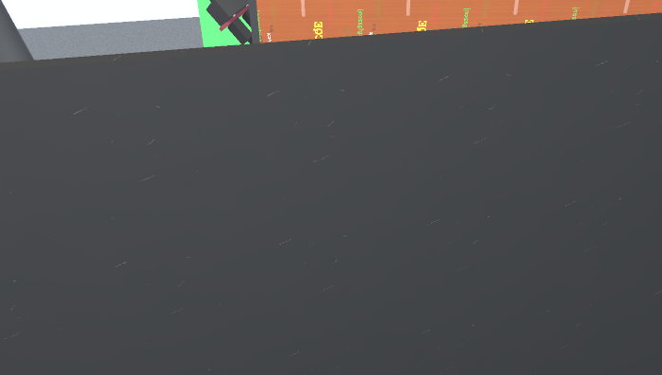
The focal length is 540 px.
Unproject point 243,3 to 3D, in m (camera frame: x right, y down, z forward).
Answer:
(-0.145, -0.306, 0.886)

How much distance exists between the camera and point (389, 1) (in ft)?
1.895

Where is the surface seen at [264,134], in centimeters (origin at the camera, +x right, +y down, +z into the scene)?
(-5.5, -4.4, 44.5)

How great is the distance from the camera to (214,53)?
405mm

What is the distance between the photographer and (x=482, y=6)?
1.882 ft

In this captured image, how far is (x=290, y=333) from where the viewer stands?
1.841ft

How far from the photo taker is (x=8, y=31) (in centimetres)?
82.0

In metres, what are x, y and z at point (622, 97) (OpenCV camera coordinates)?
(0.270, -0.083, 0.494)

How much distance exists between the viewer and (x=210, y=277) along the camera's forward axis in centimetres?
50.6

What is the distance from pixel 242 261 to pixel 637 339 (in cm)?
51.4

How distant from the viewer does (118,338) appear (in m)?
0.521

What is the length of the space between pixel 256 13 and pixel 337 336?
36.3cm

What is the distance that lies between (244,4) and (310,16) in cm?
33.9

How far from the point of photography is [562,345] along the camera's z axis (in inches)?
25.82

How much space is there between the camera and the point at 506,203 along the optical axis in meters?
0.530
